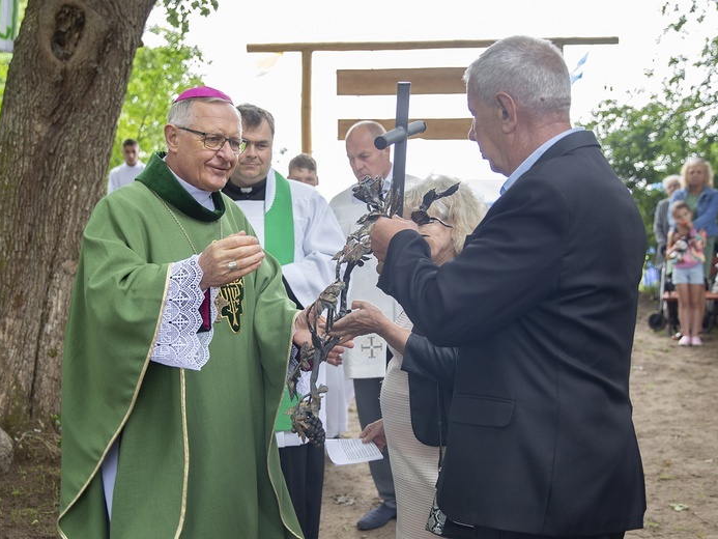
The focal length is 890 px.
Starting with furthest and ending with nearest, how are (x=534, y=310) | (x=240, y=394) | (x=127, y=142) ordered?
(x=127, y=142) > (x=240, y=394) > (x=534, y=310)

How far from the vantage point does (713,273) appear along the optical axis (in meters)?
12.5

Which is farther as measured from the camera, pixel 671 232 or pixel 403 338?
pixel 671 232

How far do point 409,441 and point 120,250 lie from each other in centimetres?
130

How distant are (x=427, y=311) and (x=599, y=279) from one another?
45 centimetres

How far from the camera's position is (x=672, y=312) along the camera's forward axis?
12161mm

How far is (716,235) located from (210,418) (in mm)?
9667

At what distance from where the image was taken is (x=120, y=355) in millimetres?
3065

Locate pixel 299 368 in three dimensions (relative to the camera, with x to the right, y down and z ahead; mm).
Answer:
(-197, 330, 2986)

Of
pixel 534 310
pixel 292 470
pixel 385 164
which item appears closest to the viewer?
pixel 534 310

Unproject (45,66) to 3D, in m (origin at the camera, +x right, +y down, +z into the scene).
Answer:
(-2.06, -1.33, 5.86)

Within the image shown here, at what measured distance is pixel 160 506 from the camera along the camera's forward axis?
3.17 m

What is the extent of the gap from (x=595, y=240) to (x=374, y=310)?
1.10 metres

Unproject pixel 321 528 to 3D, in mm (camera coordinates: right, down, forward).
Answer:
(-234, 1620, 5609)

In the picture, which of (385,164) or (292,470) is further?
(385,164)

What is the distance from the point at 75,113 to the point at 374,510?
10.8ft

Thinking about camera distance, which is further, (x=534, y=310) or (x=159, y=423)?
(x=159, y=423)

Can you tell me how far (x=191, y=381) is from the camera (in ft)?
10.9

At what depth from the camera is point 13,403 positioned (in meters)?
5.88

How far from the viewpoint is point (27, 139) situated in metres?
5.92

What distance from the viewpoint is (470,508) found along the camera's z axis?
2387mm

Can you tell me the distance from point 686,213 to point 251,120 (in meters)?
7.97

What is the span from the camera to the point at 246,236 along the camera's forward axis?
9.58ft
